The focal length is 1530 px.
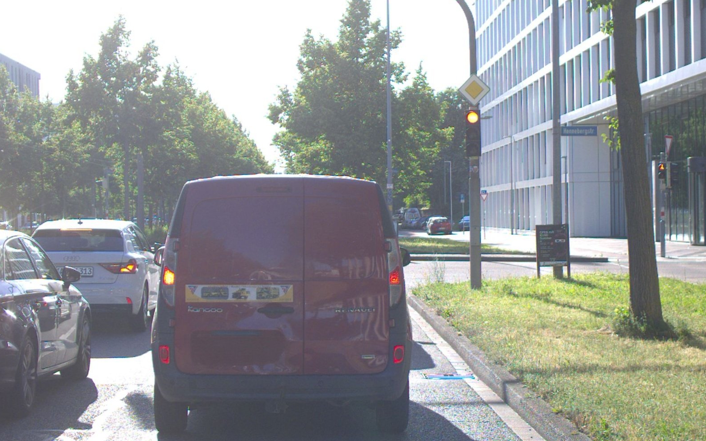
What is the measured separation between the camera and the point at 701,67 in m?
59.0

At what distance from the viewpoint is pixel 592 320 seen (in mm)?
19605

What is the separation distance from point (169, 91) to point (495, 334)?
181 feet

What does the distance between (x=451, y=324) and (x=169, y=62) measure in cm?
5407

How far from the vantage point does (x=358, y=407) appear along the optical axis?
1015cm

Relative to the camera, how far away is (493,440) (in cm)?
1060

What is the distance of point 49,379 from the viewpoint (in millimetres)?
11901

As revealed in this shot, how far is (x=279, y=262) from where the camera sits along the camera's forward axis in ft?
32.6

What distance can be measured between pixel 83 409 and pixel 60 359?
0.47m

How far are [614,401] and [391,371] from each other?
2.02m

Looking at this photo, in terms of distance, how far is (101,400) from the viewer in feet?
41.4

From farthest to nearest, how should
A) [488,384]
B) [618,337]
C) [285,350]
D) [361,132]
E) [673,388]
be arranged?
[361,132]
[618,337]
[488,384]
[673,388]
[285,350]

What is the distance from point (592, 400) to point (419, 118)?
59721mm

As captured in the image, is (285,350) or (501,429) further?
(501,429)

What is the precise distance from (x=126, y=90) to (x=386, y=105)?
1270 cm

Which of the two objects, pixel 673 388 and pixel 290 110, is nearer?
pixel 673 388

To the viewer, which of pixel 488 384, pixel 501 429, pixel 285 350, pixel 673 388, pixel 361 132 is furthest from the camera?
pixel 361 132

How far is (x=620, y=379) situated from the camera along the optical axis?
493 inches

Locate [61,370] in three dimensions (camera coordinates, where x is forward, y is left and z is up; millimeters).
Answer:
(12324, 2351, -1201)

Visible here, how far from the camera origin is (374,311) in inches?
394

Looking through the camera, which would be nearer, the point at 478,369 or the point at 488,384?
the point at 488,384

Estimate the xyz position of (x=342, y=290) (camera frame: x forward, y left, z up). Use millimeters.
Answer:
(9958, 67, -451)

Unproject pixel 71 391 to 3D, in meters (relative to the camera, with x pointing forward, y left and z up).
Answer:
(13.19, 2.42, -1.47)
